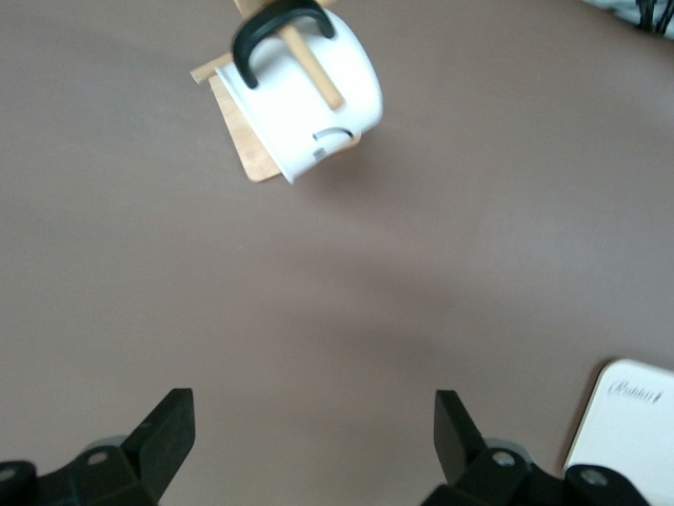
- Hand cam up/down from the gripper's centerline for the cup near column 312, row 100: up
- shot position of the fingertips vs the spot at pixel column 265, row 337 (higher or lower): lower
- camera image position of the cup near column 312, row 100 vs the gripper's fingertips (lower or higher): higher
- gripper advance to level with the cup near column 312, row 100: 11.0 cm
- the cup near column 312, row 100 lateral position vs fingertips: 0.8 cm left
